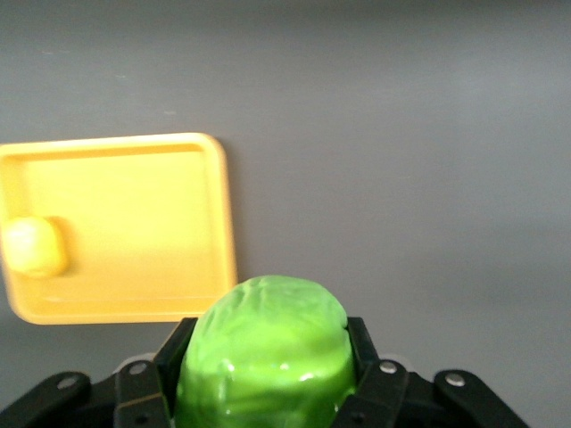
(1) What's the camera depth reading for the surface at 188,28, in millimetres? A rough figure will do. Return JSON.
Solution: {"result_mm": 456}
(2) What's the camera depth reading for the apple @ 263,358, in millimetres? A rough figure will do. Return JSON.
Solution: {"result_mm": 108}
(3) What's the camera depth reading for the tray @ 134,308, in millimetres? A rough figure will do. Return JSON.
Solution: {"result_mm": 515}
